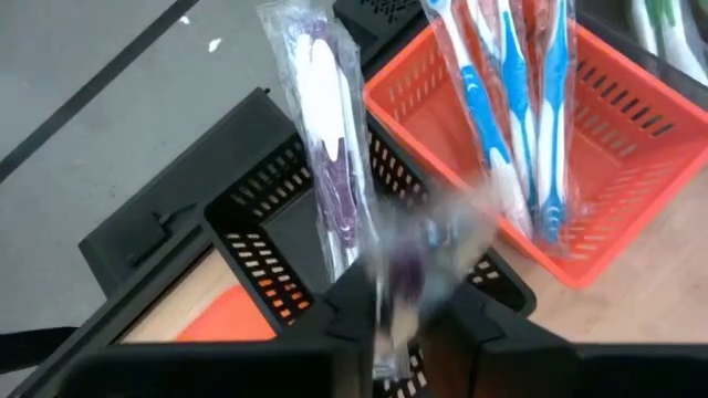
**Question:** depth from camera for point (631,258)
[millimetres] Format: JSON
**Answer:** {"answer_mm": 217}

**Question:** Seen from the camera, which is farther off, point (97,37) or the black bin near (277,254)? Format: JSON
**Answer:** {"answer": "point (97,37)"}

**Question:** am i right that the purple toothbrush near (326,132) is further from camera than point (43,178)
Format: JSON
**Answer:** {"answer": false}

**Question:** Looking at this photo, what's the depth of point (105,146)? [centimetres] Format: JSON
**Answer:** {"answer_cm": 126.2}

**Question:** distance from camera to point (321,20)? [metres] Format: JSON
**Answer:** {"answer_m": 0.185}

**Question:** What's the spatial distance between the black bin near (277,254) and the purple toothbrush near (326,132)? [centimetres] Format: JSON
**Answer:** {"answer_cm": 9.3}

